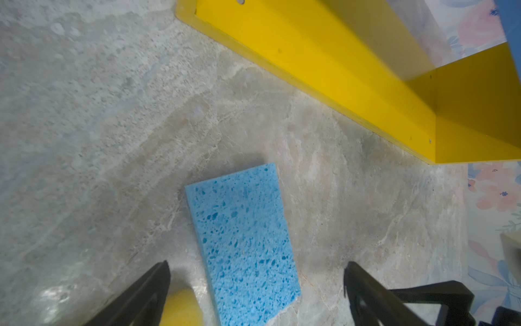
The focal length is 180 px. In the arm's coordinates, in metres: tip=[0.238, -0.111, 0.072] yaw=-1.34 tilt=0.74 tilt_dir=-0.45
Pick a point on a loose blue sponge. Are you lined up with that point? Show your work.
Loose blue sponge: pixel (243, 240)
Going straight down, the gripper lands at: (222, 246)
Error right in the picture ≈ 0.018 m
Error up in the picture ≈ 0.001 m
Picture right, in the arm's axes = (cos(yaw), sin(yaw)) = (cos(-1.34), sin(-1.34)) = (0.229, -0.973)
Picture up, in the arm's axes = (-sin(yaw), cos(yaw)) = (0.973, 0.229)
Move = error right × picture right + error up × picture up = 0.018 × (0.229, -0.973) + 0.001 × (0.973, 0.229) = (0.005, -0.017) m
New position = tip + move = (0.238, -0.111) + (0.005, -0.017) = (0.243, -0.128) m
Length of the move = √(0.005² + (-0.017)²) = 0.018 m
Lined up (within 0.02 m)? 0.018 < 0.02, so yes
